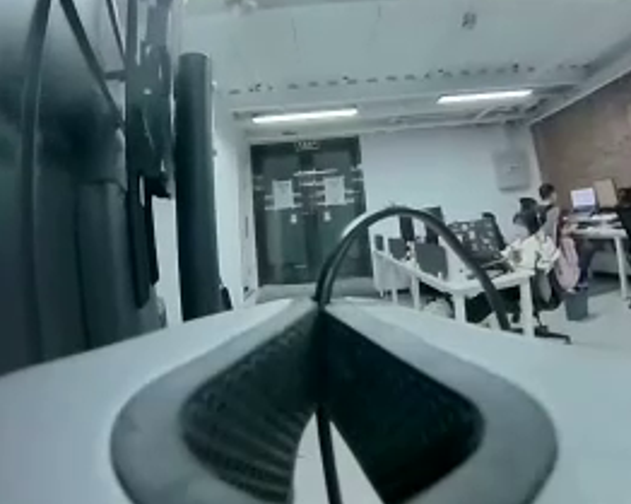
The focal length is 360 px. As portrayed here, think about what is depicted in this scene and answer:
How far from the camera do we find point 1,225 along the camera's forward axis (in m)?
0.15

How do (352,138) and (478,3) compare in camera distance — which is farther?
(352,138)

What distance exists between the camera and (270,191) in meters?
5.15

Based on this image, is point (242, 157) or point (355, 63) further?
point (242, 157)

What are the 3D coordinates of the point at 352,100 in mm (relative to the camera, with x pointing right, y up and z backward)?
(458, 1792, -4054)

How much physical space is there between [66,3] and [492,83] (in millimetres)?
4831

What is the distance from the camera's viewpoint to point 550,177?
203.75 inches

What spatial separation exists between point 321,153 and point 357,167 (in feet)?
1.84

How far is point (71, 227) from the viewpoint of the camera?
264mm

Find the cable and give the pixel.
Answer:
(357, 227)

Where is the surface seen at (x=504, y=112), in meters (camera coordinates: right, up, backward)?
(2.807, 1.884, -4.662)

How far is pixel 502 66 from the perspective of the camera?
3756mm

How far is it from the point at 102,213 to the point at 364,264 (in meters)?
5.76

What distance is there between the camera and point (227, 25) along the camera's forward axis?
8.064ft

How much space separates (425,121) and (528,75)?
1.54 m

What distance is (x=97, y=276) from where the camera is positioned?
0.990ft

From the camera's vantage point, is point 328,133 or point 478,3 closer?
point 478,3

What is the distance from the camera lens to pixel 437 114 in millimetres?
4569
